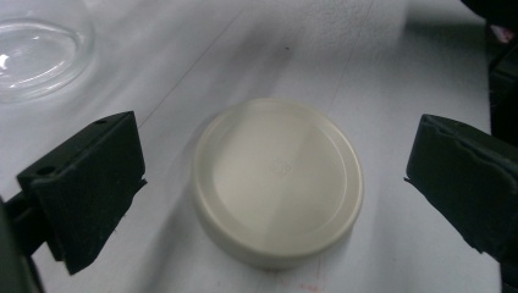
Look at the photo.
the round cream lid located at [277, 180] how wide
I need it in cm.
8.2 centimetres
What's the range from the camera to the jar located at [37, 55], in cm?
16.1 centimetres
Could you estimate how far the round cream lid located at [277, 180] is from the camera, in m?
0.122 metres
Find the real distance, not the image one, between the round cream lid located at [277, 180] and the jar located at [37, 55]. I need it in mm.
166 millimetres
